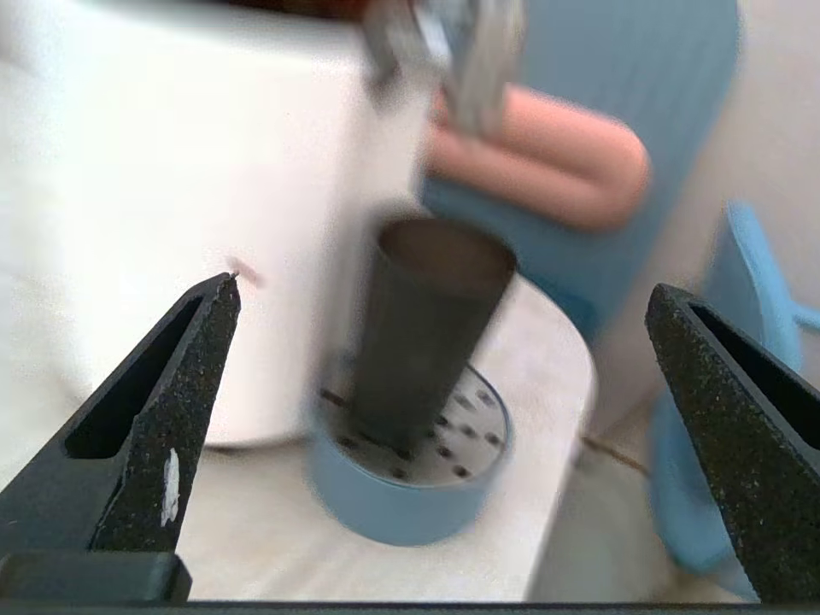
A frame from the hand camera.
Is the cup too wide relative to a 0.1 meters gripper opening?
no

Answer up or down. In the frame, which way is the cup from the tap?
down

